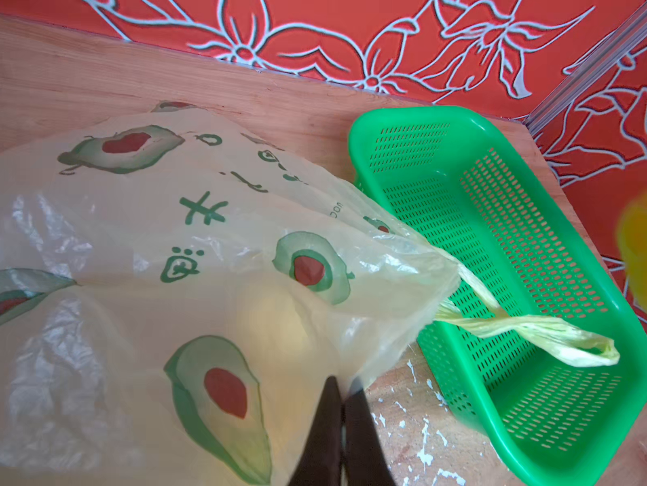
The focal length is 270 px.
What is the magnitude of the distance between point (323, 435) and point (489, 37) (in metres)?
0.625

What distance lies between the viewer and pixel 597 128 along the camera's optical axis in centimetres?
52.8

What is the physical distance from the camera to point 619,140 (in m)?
0.495

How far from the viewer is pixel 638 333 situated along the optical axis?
27.7 centimetres

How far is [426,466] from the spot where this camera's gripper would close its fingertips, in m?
0.245

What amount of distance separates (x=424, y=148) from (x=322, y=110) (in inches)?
6.80

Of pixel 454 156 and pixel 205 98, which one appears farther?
pixel 454 156

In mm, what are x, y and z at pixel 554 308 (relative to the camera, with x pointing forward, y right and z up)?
(347, 314, -83)

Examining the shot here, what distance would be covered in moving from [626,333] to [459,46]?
47.4 cm

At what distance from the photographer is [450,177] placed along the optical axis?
0.436 metres

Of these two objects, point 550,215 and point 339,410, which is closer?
point 339,410

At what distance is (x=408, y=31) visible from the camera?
17.07 inches

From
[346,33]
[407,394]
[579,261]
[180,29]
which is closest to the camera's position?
[407,394]

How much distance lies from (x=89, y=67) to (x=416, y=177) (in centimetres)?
45.3

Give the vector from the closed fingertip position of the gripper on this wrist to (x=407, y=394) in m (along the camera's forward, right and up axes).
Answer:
(0.189, 0.082, -0.102)

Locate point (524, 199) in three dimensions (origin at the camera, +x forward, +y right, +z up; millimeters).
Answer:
(358, 282, 57)

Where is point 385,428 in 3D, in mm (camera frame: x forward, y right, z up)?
(267, 63, -170)

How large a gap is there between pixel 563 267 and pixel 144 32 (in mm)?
644

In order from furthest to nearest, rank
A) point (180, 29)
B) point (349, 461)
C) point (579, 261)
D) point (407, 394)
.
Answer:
point (180, 29) → point (579, 261) → point (407, 394) → point (349, 461)

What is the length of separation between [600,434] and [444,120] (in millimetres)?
354

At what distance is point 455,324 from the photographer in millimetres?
219

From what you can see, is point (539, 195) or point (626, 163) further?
point (626, 163)

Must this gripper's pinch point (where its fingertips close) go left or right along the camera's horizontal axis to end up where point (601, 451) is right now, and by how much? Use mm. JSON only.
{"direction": "right", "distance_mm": 220}

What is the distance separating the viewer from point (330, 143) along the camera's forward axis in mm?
410

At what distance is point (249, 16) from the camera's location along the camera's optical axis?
1.294ft

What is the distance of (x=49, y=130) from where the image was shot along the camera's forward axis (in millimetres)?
305

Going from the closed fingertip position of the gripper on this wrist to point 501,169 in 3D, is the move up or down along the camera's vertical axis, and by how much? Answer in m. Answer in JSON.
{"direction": "up", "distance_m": 0.148}
